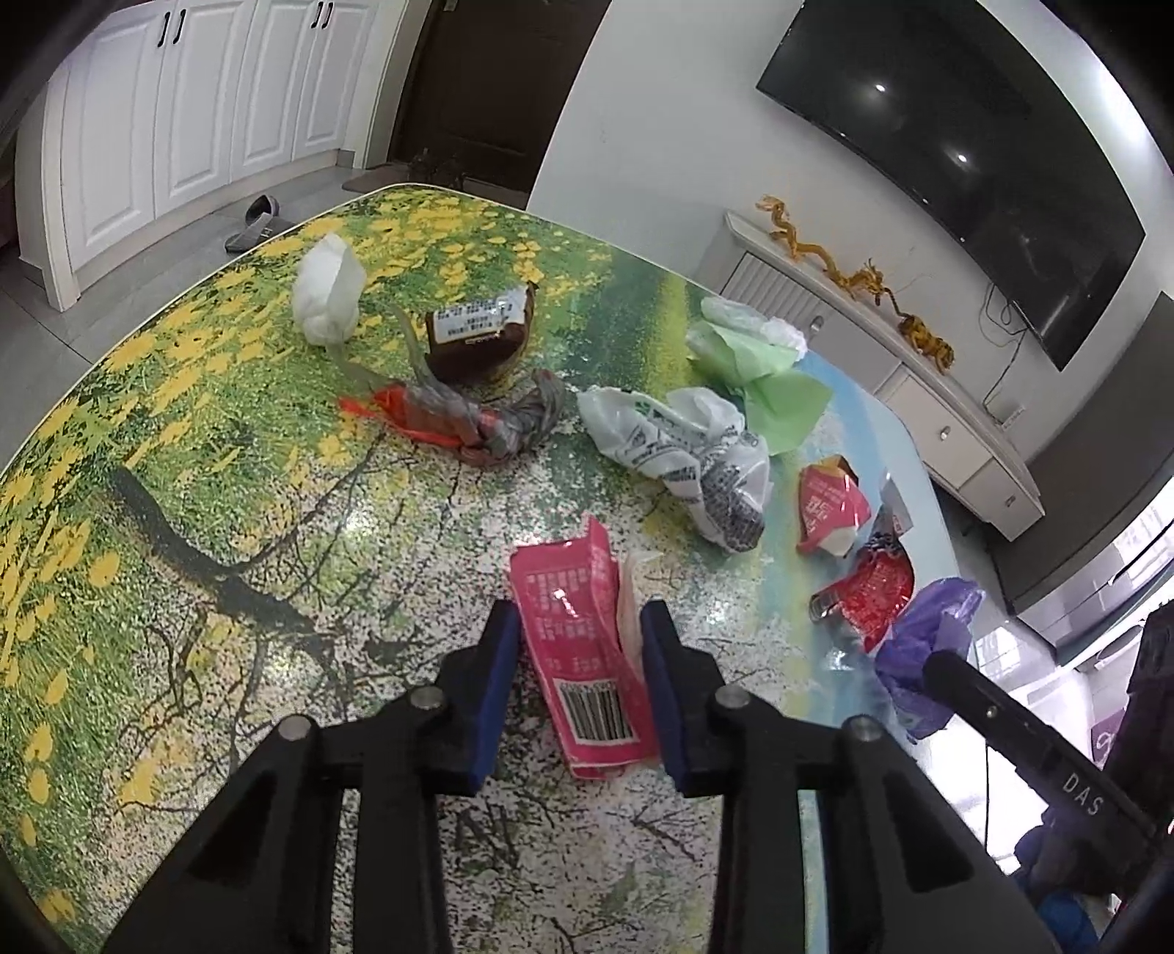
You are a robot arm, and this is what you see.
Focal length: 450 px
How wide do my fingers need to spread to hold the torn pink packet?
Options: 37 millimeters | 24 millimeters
24 millimeters

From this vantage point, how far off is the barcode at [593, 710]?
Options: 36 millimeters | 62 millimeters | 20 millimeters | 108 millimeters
108 millimeters

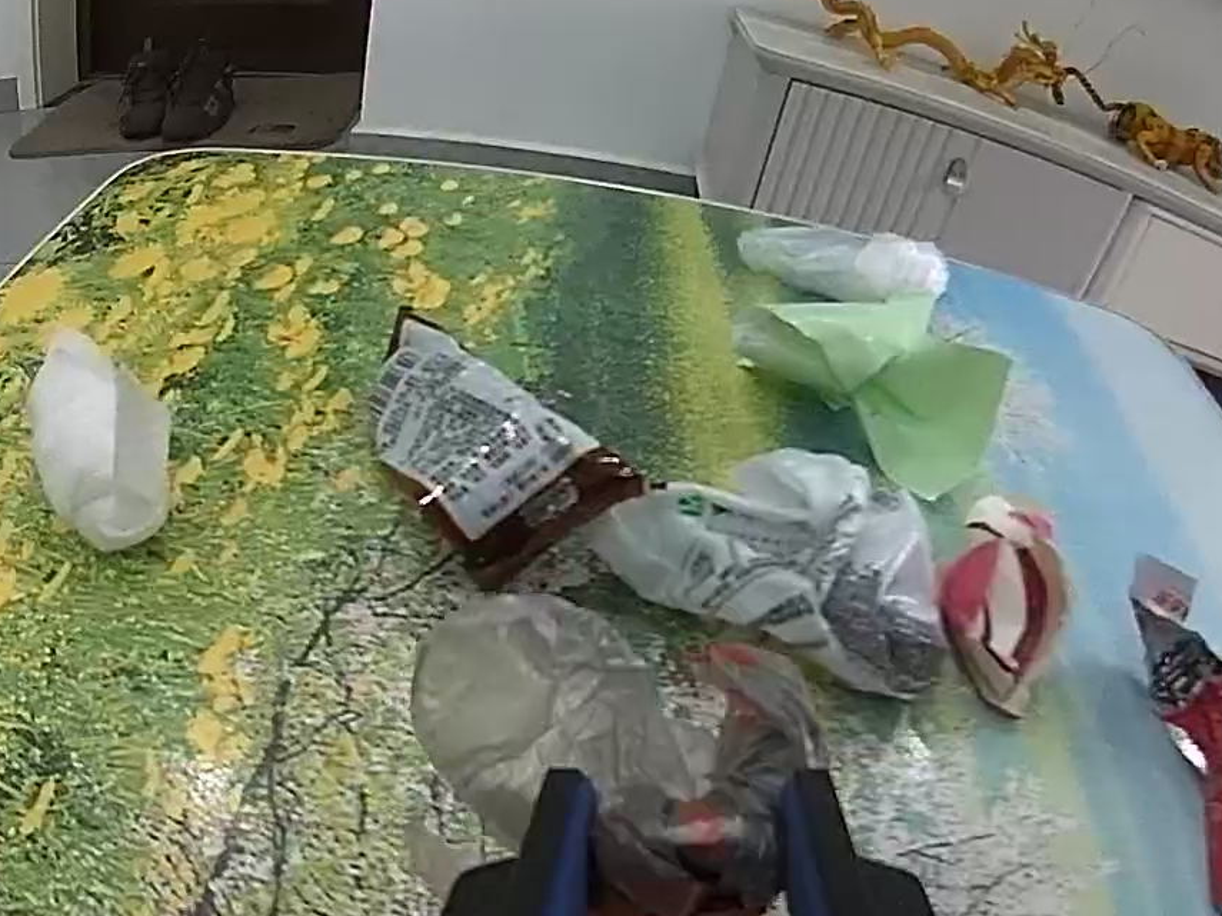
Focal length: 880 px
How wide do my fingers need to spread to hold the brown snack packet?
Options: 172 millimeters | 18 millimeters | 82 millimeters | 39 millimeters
39 millimeters

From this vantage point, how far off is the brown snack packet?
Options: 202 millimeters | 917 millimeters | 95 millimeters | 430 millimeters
202 millimeters

